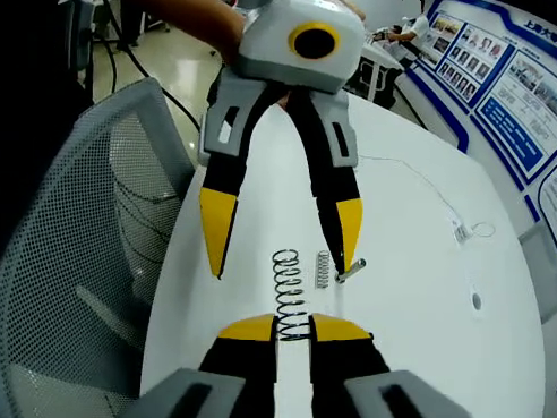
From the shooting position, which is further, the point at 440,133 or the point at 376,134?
the point at 440,133

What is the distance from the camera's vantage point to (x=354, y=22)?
0.099m

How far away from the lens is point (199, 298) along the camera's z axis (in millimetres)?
251

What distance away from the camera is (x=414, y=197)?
0.490 m

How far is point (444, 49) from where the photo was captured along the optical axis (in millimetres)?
2379

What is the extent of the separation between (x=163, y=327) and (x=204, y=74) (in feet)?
7.954

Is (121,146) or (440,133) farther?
(440,133)

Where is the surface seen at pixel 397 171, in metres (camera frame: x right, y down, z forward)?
(0.291, -0.091, 0.527)

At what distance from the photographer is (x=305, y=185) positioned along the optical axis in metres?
0.404

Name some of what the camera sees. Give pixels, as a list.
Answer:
- mesh chair (65, 263)
- spring (289, 291)

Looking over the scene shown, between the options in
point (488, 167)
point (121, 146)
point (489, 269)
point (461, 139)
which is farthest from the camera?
point (461, 139)

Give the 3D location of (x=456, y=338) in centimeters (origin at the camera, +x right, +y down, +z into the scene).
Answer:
(32.1, 24.3, 29.9)

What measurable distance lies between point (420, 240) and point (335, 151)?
0.371 metres

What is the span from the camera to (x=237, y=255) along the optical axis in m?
0.296

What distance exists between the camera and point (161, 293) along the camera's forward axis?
9.41 inches

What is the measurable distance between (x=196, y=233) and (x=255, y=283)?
99 mm

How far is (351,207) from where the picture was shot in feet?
0.494

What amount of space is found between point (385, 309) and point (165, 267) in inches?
12.03
